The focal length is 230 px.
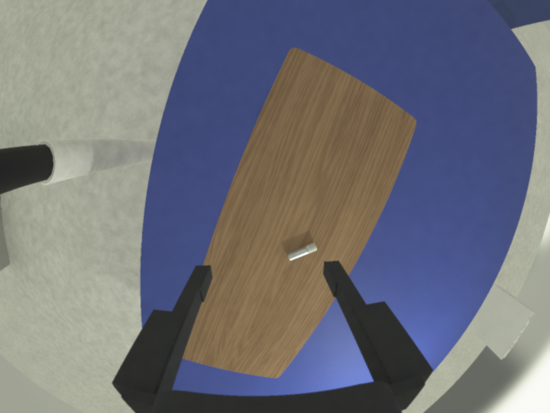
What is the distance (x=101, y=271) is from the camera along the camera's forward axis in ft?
3.69

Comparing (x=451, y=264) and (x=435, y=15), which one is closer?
(x=435, y=15)

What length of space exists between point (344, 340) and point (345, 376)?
191 mm

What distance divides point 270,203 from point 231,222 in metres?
0.07

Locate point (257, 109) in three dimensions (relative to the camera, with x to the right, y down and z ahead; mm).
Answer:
(-27, -147, 324)

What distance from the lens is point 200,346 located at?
0.43 metres

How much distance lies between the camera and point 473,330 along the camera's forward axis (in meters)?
1.46

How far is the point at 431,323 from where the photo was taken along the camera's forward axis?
0.51 m

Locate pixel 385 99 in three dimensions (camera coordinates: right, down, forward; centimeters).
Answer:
(19.5, -19.0, 33.8)

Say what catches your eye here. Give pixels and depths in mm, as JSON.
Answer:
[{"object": "battery", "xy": [302, 252], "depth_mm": 376}]

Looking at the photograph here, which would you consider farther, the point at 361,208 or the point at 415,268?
the point at 415,268

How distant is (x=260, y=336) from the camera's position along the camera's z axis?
0.43 meters

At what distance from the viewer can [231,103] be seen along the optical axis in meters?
0.32

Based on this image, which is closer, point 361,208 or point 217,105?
point 217,105

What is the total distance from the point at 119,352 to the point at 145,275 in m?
1.80

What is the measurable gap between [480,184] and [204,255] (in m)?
0.67

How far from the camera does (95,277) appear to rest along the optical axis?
1128 mm

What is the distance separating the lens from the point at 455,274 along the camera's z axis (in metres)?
0.47
